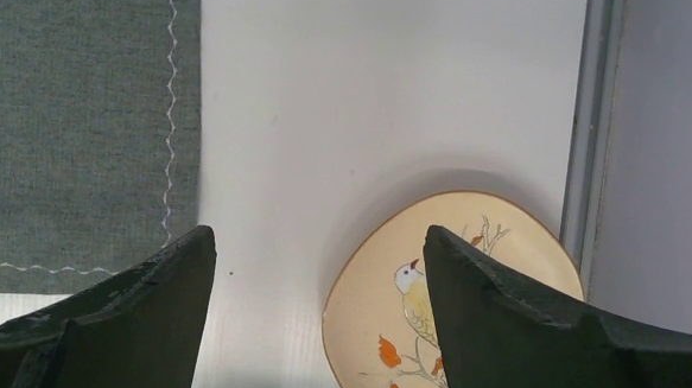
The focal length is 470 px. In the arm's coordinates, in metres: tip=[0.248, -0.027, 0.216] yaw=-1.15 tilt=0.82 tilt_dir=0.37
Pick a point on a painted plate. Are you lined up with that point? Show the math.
Painted plate: pixel (380, 336)
Spot straight below the gripper: (304, 182)
Offset right in the image ≈ 0.059 m
Offset up in the image ≈ -0.121 m
Image right, in the arm's axes = (cos(yaw), sin(yaw)) = (cos(-1.15), sin(-1.15)) = (0.408, -0.913)
Image up, in the arm's axes = (-sin(yaw), cos(yaw)) = (0.913, 0.408)
Move = offset right · image right + offset up · image up = 0.059 · (0.408, -0.913) + (-0.121) · (0.913, 0.408) = (-0.086, -0.103) m
New position = tip + move = (0.248, -0.027) + (-0.086, -0.103) = (0.162, -0.130) m
Distance to move = √((-0.086)² + (-0.103)²) = 0.134 m
Lined up (within 0.02 m)? 0.134 ≥ 0.02, so no
